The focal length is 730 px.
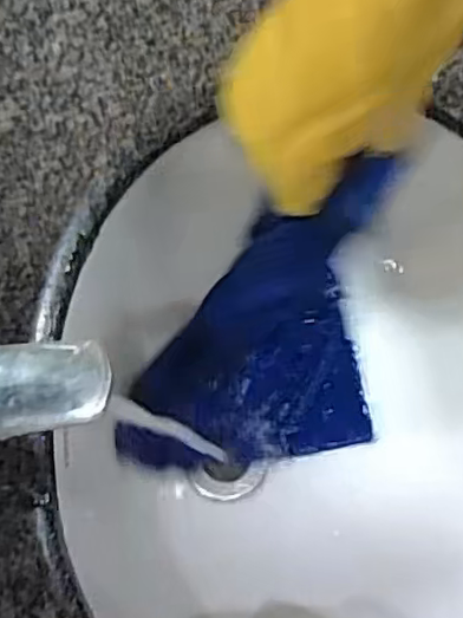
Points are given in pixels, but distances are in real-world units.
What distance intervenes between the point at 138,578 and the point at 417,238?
0.975 ft

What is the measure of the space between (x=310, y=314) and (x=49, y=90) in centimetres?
22.3

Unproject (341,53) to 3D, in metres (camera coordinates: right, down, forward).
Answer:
(0.053, -0.120, 0.369)

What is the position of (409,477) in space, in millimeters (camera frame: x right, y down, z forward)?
(125, 120, 501)

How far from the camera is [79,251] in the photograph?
0.427 meters

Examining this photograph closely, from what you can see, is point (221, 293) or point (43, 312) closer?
point (43, 312)

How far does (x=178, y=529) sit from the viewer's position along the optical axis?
0.489 meters

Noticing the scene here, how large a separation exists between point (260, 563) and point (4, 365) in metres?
0.251

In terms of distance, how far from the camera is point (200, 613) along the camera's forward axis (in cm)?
45.7

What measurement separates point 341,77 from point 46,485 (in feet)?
0.839

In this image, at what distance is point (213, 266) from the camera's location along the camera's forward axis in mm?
511

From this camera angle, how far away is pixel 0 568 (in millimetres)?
360

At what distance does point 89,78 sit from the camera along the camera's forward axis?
1.506 feet

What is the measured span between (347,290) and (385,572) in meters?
0.197

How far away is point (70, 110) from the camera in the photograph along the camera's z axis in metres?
0.452

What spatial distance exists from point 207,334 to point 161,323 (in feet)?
0.110

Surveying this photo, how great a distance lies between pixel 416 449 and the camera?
506 millimetres

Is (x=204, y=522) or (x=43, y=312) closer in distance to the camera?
(x=43, y=312)

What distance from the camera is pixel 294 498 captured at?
50.5 cm

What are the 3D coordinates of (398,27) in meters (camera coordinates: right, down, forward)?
(0.077, -0.128, 0.355)
